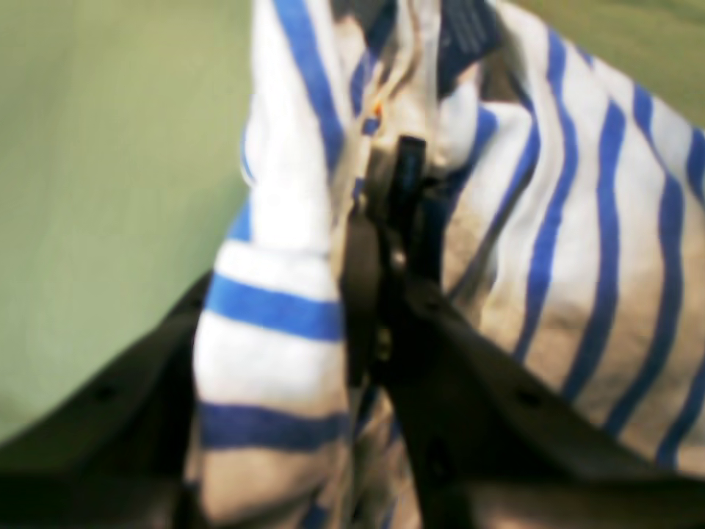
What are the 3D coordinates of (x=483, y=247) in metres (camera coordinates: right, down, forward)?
(0.047, -0.006, 0.149)

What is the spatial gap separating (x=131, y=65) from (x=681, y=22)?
261 mm

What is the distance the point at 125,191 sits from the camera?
16.7 cm

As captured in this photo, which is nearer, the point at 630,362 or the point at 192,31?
the point at 630,362

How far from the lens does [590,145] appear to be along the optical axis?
0.158 metres

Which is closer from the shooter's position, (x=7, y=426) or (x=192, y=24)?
(x=7, y=426)

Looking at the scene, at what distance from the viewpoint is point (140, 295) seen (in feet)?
0.532

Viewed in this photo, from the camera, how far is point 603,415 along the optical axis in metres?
0.149

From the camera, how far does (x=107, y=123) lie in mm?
169

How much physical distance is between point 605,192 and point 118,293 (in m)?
0.195

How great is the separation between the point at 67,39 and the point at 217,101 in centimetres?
7.5

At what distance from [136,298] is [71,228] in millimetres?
42

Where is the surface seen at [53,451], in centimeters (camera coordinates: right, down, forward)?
(-3.9, 2.5, 4.8)

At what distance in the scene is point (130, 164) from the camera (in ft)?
0.553

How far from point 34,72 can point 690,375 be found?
0.294m

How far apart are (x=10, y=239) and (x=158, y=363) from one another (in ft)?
0.478

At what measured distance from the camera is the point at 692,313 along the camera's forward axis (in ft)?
0.503

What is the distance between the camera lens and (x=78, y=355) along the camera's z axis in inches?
6.14

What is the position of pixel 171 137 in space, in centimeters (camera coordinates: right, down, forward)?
(-8.1, -5.7, 17.2)

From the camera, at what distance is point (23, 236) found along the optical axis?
159 millimetres

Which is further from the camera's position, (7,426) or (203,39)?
(203,39)
